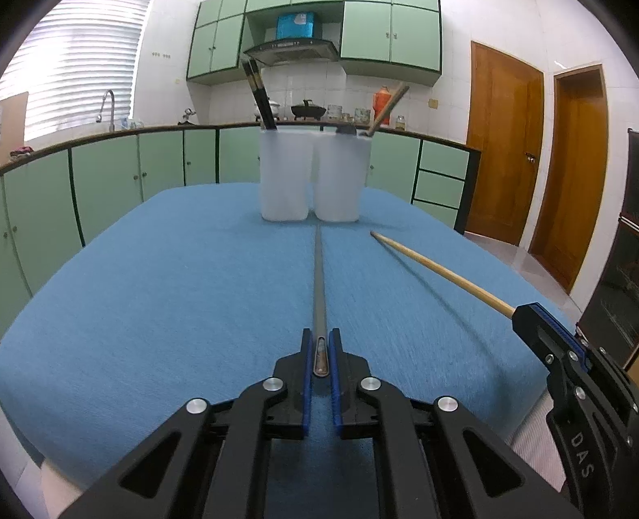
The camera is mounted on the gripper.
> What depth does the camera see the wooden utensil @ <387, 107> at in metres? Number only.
0.293
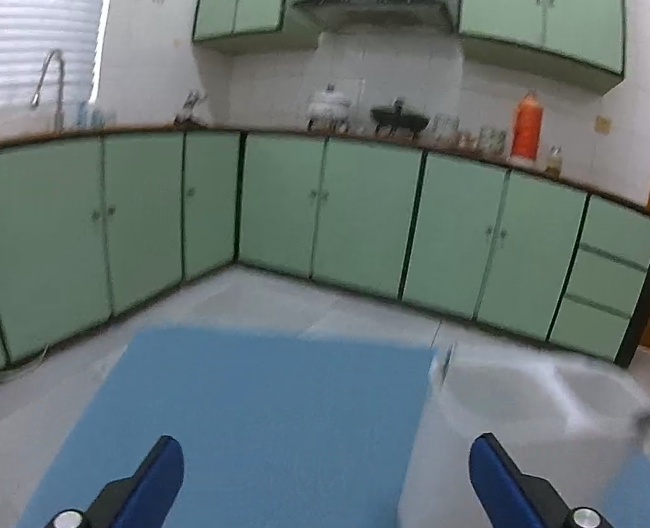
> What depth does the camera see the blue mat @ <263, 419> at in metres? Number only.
0.313
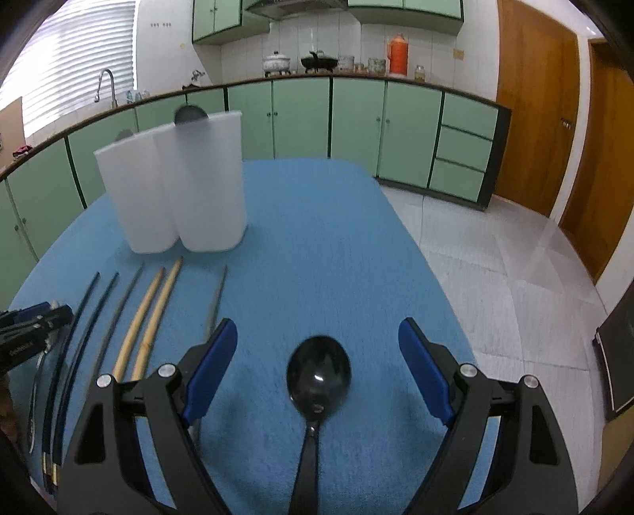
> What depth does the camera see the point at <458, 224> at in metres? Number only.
1.280
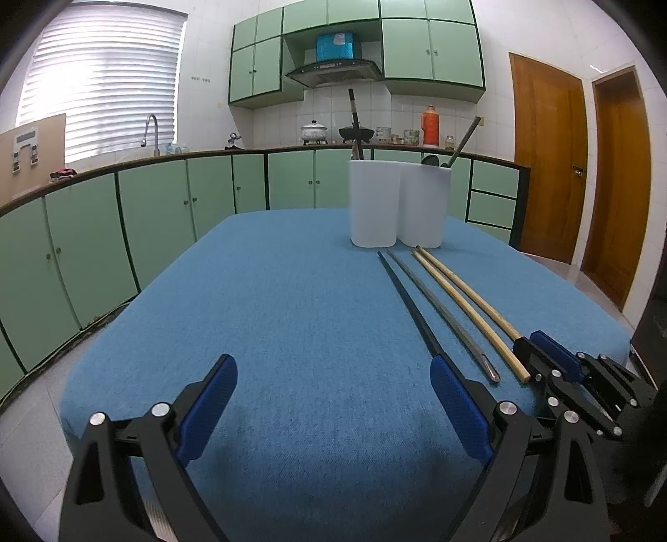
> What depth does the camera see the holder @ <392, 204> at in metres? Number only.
0.335
